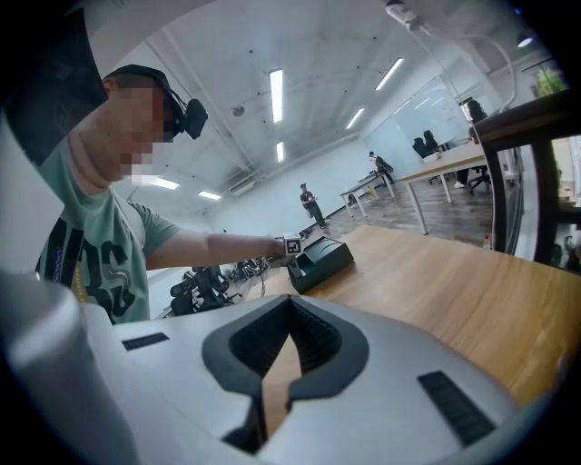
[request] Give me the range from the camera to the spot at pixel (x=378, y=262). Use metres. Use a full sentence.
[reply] The camera is separated from the spot at pixel (x=378, y=262) by 0.41 meters.
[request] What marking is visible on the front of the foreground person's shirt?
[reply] The shirt bears large, dark lettering.
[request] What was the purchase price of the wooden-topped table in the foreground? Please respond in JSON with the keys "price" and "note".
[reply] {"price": null, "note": "The price cannot be determined from the photo."}
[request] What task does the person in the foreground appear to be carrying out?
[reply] Handling a dark box on a table
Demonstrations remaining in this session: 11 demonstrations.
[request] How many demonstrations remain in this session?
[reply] 11 demonstrations
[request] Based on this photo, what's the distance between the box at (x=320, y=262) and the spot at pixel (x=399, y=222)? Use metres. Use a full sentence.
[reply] The Euclidean distance from the box at (x=320, y=262) to the spot at pixel (x=399, y=222) measures 2.27 meters.
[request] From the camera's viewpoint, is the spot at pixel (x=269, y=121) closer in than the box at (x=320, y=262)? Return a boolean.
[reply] False
